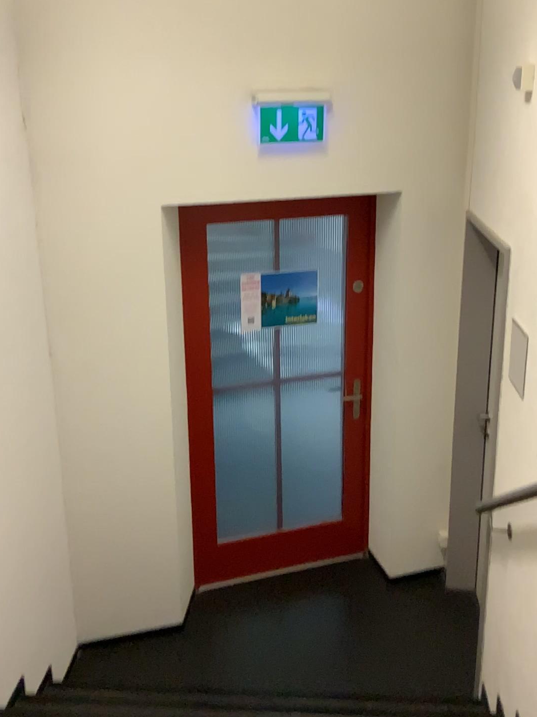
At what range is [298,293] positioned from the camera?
13.4 ft

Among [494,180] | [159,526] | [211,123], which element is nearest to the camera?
[494,180]

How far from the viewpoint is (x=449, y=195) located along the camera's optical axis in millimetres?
3824

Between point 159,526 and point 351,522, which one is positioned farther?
point 351,522

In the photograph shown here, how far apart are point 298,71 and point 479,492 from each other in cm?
218

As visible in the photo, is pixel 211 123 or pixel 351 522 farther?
pixel 351 522

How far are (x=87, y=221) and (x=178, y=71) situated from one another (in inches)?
28.5

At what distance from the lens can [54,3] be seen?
300 centimetres

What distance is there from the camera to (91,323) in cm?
344

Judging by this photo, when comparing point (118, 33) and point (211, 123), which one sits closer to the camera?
point (118, 33)

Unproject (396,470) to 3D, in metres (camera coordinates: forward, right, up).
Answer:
(4.14, 0.66, -0.58)

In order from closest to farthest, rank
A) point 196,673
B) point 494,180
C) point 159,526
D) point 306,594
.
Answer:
point 494,180 < point 196,673 < point 159,526 < point 306,594

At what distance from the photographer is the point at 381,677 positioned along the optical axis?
3.60m

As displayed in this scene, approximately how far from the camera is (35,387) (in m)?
3.25

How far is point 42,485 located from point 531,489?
1.98m

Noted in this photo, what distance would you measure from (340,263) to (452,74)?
3.57ft

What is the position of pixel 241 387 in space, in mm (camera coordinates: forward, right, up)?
(4231, -139, -152)

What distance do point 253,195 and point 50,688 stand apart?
222cm

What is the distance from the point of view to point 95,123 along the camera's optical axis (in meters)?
3.20

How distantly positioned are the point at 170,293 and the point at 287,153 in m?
0.86

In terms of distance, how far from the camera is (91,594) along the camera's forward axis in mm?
3790

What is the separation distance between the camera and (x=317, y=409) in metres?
4.37

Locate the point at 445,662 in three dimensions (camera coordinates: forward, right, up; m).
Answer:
(3.68, 0.80, -1.38)
